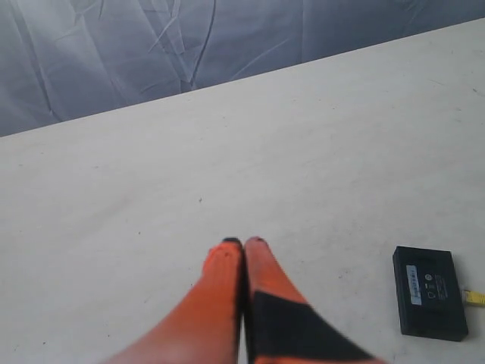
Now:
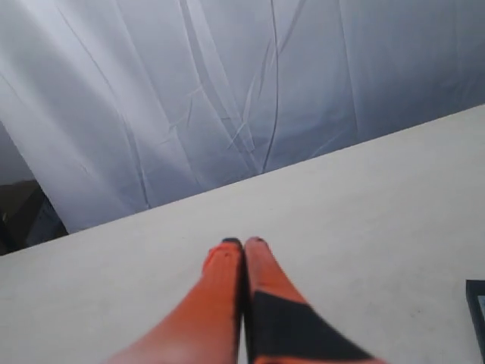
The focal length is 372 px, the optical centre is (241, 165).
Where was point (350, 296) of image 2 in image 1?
[282, 253]
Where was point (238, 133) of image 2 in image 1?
[165, 30]
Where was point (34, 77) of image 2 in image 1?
out of view
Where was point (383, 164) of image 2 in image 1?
[327, 92]
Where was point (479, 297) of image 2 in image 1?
[407, 267]
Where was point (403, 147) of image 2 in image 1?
[349, 73]
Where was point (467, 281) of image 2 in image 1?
[398, 247]
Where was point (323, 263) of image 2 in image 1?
[256, 212]
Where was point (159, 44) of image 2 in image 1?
out of view
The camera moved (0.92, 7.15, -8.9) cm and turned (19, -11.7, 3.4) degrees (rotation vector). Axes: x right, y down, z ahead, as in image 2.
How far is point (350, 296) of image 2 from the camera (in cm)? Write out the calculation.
Match in image 1: (282, 253)
Lens distortion: small
Corrected for the turn = (282, 253) rotated by (-19, 11.7, -3.4) degrees = (386, 404)
Parallax in y = 404 - 296 = 108 px
Pixels from centre = 404 - 165 = 239 px
Depth = (focal length · move down - pixels from centre · move ahead) / parallax = (372 · 7.15 - 239 · (-8.9)) / 108 = (2659.8 - (-2127.1)) / 108 = 4786.9 / 108 = 44.3 cm
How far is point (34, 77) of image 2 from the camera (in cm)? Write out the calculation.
Match in image 1: out of view, so can't triangulate
Estimated depth ≈ 70.5 cm
